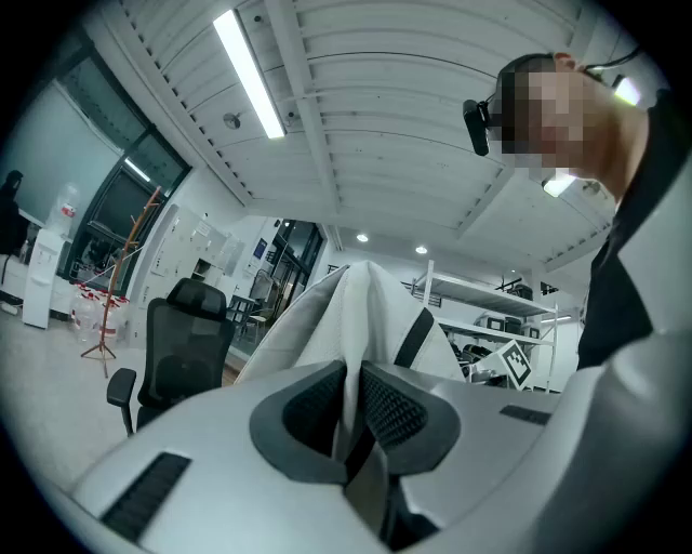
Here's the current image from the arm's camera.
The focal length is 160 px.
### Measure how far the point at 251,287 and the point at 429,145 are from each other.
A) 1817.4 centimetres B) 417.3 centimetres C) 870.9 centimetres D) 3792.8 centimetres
B

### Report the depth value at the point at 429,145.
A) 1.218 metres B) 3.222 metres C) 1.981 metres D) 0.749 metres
A

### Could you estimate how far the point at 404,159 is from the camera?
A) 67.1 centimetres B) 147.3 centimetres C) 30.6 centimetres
B

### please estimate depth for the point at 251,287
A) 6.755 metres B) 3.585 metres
B

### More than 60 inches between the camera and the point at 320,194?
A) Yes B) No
A

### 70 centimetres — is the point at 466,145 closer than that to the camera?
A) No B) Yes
A

